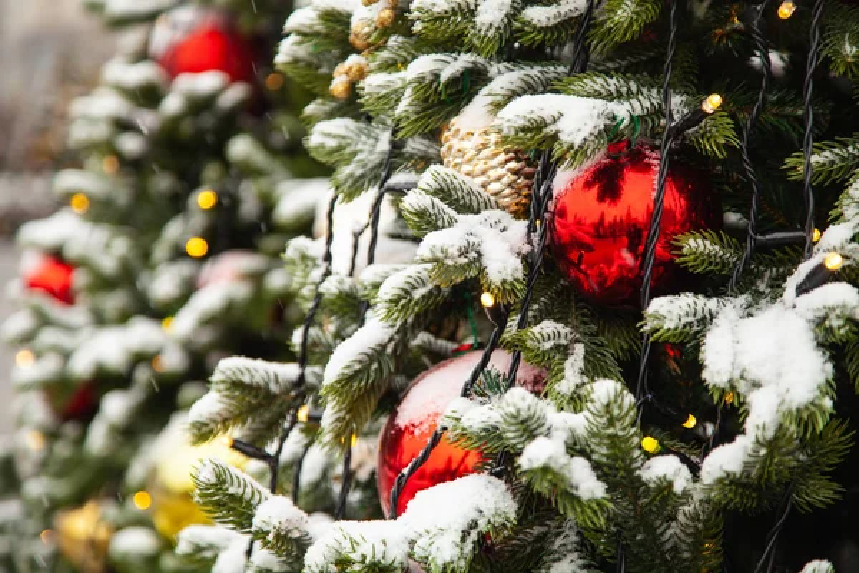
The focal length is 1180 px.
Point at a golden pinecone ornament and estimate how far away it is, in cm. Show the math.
Position in the image: (490, 165)
Endpoints: (445, 129), (530, 198)
Span in the image = √((530 - 445)² + (198 - 129)²) = 109 px
Physical span ≈ 5.4 cm
Distance = focal length × physical span / span in the image = 1180 × 5.4 / 109 = 58.5 cm
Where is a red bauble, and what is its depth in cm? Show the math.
Position in the image: (624, 222)
Endpoints: (560, 267), (700, 171)
Span in the image = √((700 - 560)² + (267 - 171)²) = 170 px
Physical span ≈ 7.9 cm
Distance = focal length × physical span / span in the image = 1180 × 7.9 / 170 = 54.8 cm
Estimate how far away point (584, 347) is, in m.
0.545
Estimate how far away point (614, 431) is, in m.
0.477
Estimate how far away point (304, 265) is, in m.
0.687
